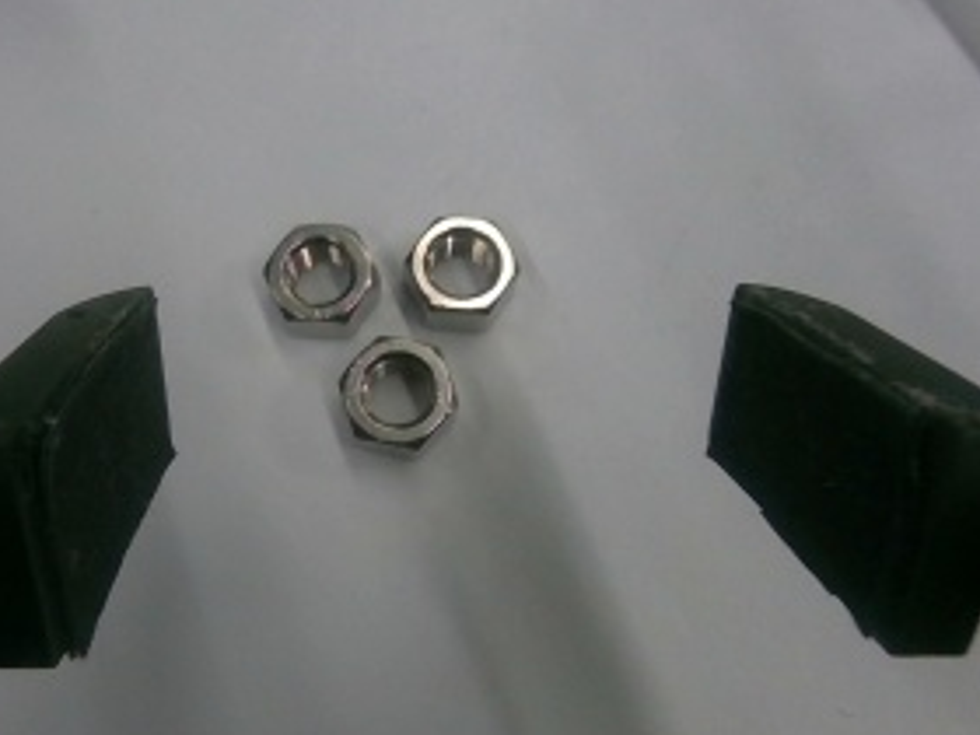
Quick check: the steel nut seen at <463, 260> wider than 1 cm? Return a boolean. true
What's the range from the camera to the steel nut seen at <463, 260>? 16.2 cm
